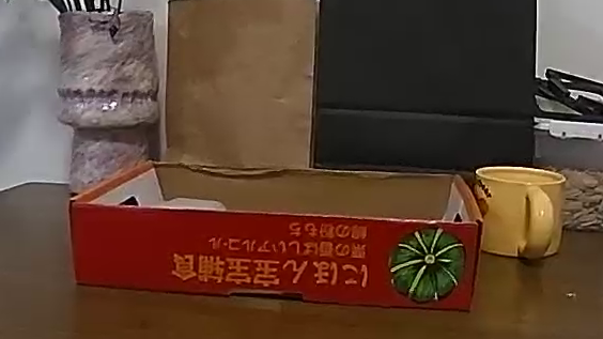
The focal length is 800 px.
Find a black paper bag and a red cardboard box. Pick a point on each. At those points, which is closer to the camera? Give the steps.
Black paper bag: pixel (423, 35), depth: about 87.2 cm
Red cardboard box: pixel (281, 233), depth: about 61.1 cm
Depths: 61.1 < 87.2
Closer to the camera: red cardboard box
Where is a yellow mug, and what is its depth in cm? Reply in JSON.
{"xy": [519, 199], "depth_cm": 73.7}
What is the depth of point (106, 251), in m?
0.645
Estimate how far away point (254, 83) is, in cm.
98.1
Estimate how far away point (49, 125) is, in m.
1.159
